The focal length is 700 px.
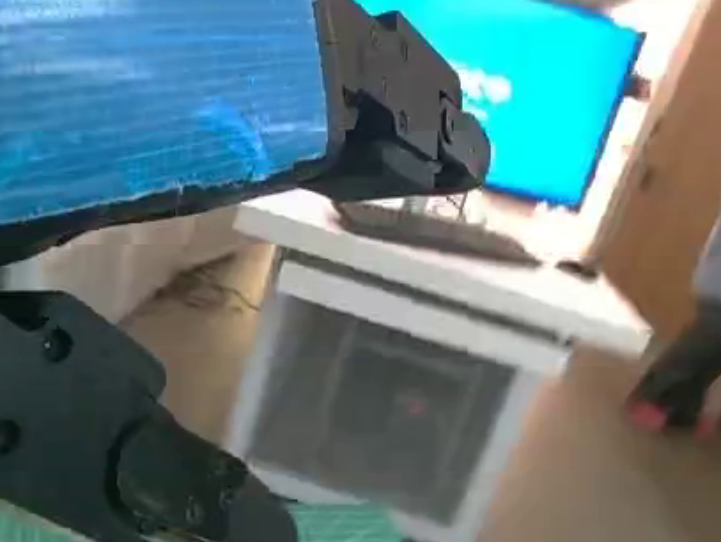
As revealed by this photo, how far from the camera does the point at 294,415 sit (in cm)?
132.1

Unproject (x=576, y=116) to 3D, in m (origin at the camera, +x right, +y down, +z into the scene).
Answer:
(0.362, -0.260, 1.202)

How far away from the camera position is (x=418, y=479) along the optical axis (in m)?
1.37

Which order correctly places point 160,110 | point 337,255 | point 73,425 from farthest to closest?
point 337,255
point 73,425
point 160,110

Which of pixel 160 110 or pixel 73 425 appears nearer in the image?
pixel 160 110

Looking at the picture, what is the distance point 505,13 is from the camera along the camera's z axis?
117.7 centimetres

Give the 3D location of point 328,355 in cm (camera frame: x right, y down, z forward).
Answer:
(-6.1, 15.8, 129.0)

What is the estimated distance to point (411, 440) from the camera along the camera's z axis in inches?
53.11

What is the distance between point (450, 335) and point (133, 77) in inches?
45.51

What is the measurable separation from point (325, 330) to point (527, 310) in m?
0.36

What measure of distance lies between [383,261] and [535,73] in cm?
40.5

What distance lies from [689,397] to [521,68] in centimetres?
169.1

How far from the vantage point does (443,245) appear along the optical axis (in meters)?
1.26

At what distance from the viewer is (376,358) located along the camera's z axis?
51.05 inches

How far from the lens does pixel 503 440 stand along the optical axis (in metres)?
1.34

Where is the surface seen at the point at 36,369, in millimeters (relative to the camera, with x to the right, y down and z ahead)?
(-41, 12, 85)

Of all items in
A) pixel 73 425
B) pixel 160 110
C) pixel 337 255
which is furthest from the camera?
pixel 337 255

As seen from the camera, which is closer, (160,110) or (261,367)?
(160,110)

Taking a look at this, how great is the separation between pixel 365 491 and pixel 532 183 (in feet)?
2.22

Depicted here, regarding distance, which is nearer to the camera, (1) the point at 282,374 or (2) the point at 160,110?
(2) the point at 160,110

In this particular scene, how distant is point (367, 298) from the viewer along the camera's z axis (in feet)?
3.92

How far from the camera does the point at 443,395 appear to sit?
1.32 m
